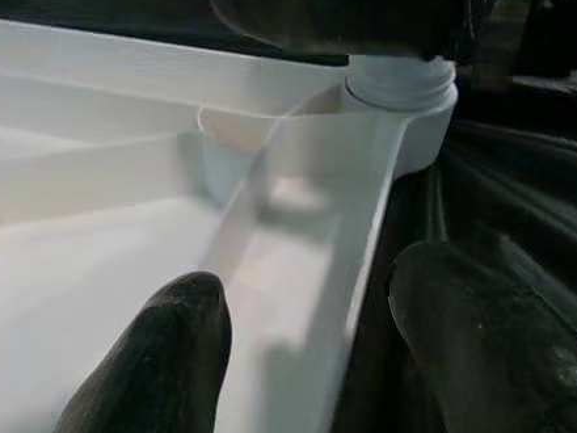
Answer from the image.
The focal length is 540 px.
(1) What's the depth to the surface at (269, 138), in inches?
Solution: 7.5 in
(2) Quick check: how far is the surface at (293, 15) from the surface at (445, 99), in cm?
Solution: 10.2 cm
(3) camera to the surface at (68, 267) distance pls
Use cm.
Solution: 16.8 cm
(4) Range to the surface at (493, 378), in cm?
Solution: 6.6 cm
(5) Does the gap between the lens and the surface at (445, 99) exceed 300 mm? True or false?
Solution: false
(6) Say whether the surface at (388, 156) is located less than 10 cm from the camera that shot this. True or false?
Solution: false
